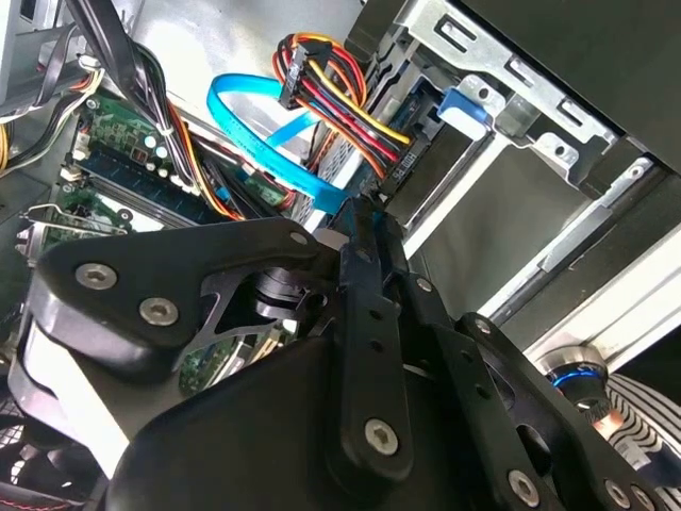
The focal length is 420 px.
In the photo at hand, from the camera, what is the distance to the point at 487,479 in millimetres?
65

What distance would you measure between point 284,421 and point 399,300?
65mm

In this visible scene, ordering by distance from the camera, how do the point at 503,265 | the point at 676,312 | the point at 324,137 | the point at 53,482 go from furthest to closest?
the point at 676,312 → the point at 53,482 → the point at 324,137 → the point at 503,265

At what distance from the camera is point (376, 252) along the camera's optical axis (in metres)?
0.125

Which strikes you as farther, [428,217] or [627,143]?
[428,217]

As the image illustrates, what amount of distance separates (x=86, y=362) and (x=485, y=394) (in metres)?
0.073

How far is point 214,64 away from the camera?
0.924 feet

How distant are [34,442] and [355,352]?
33.5 cm

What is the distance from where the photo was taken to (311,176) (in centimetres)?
15.4

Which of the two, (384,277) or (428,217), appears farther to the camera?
(428,217)

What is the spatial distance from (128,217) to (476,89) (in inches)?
11.16

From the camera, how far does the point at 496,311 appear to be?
0.175 meters

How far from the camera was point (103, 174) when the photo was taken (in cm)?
27.7

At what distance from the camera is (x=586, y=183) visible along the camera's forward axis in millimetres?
143

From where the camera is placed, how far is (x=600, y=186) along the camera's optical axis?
0.142 m

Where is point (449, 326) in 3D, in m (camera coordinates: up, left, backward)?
(-0.019, -0.030, -0.112)

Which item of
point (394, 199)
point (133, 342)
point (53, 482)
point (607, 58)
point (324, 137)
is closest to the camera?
point (133, 342)

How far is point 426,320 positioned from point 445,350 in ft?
0.057

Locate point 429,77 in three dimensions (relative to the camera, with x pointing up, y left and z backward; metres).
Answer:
(0.061, -0.031, -0.145)

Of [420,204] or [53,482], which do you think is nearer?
[420,204]

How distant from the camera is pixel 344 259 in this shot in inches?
4.50

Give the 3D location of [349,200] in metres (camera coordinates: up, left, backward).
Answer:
(0.019, -0.004, -0.152)
